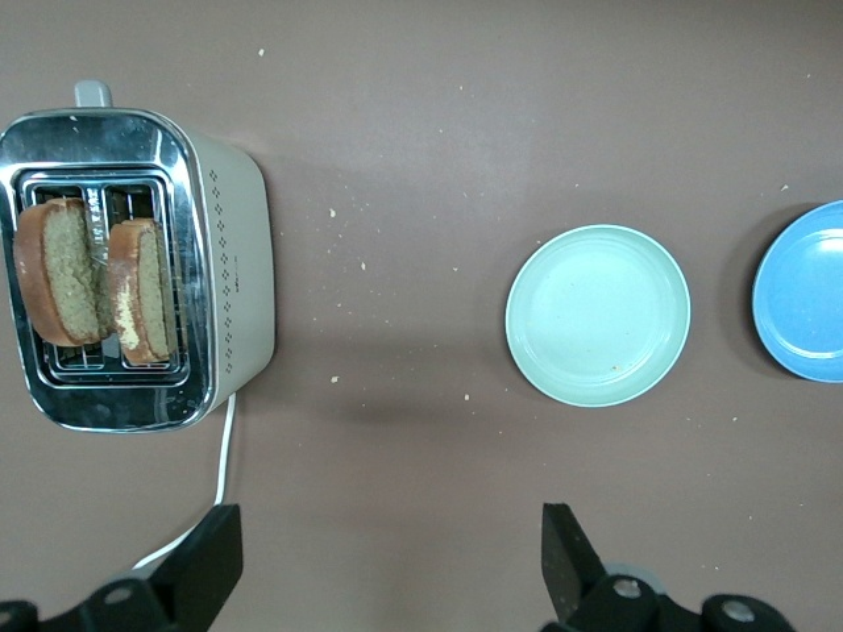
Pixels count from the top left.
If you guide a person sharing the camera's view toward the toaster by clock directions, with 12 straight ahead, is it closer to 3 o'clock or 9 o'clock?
9 o'clock.
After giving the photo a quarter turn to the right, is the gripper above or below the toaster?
Below.
